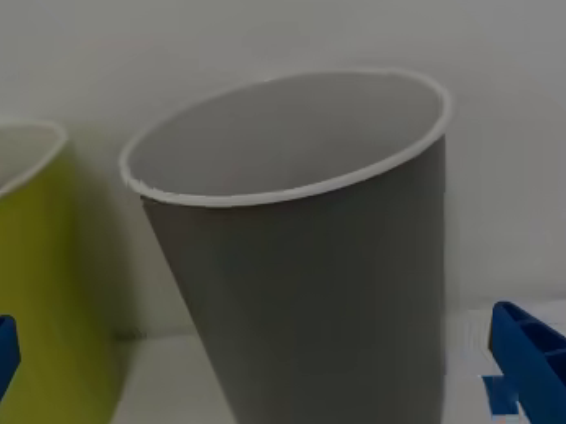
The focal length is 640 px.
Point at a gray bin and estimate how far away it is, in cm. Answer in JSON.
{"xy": [310, 250], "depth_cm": 33.1}
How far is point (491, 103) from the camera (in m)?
0.489
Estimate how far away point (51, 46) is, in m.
0.505
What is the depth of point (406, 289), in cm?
36.9
